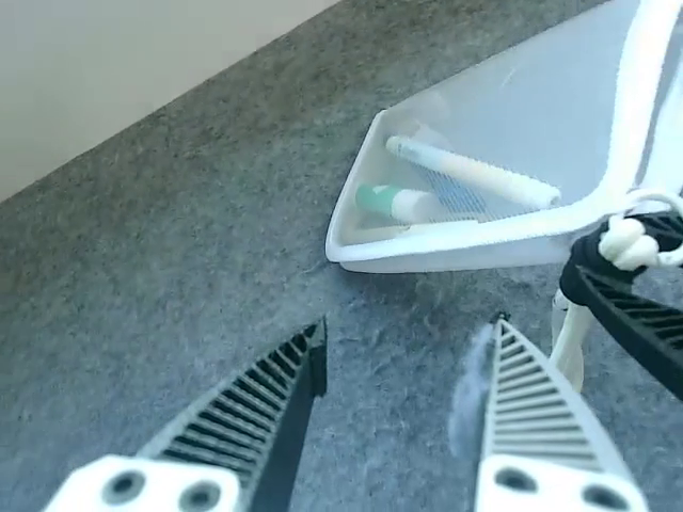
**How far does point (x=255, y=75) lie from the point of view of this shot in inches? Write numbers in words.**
seventeen inches

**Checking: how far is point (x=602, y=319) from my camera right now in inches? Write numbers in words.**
five inches

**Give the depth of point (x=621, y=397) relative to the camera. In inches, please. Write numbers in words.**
ten inches

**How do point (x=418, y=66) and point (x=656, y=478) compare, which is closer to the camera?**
point (x=656, y=478)

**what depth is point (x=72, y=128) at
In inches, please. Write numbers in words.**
seventeen inches

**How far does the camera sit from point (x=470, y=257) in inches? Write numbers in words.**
eight inches

